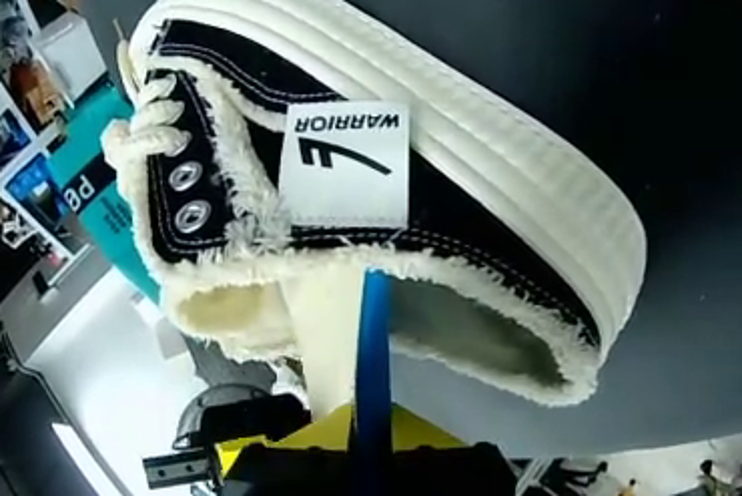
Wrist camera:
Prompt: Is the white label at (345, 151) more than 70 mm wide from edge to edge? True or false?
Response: false

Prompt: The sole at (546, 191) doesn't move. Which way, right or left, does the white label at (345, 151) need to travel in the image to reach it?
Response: right

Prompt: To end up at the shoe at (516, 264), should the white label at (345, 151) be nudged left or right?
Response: right

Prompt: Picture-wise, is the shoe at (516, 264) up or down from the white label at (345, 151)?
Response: down

